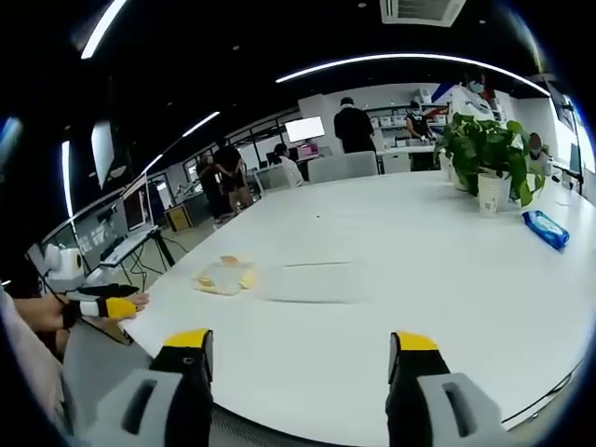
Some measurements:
Q: What's the range from the camera to point x=154, y=162?
A: 451 centimeters
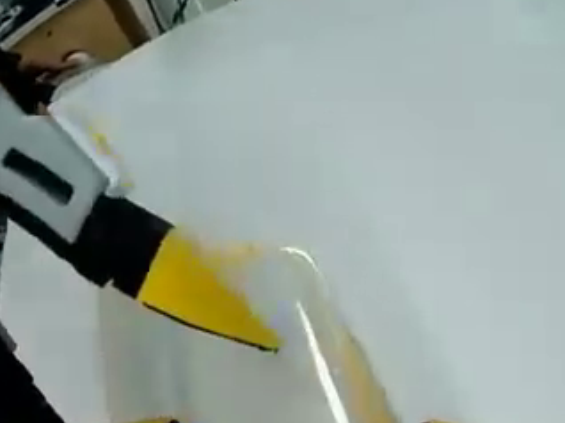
Q: What's the range from the camera to the container seen at x=292, y=393?
A: 19 centimeters
